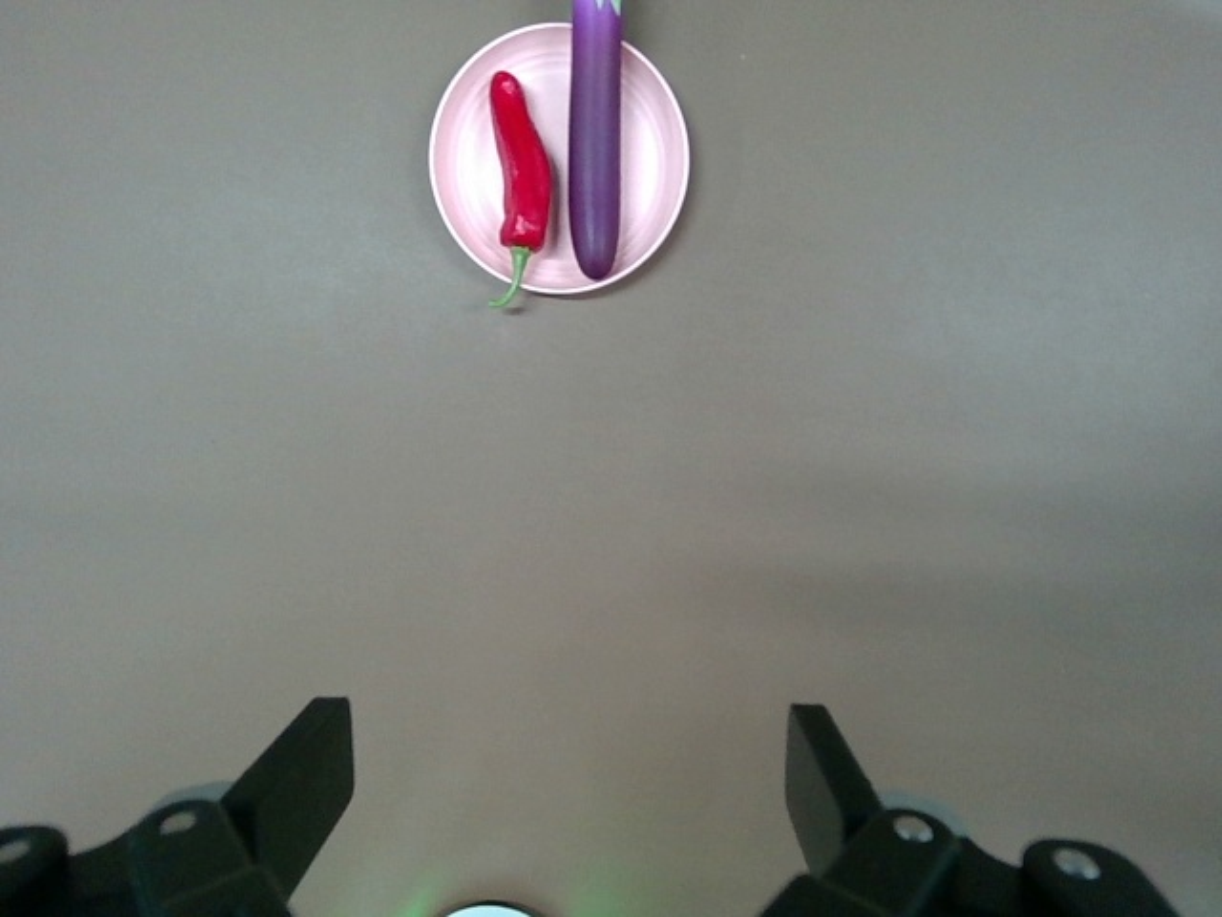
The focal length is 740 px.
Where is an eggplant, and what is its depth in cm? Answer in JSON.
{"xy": [596, 205], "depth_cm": 54.7}
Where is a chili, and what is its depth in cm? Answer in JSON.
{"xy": [520, 148], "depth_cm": 54.8}
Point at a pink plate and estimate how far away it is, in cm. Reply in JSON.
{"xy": [464, 167], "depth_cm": 57.7}
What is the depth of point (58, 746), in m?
0.661
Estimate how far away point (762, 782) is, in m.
0.660
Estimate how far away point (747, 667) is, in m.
0.646
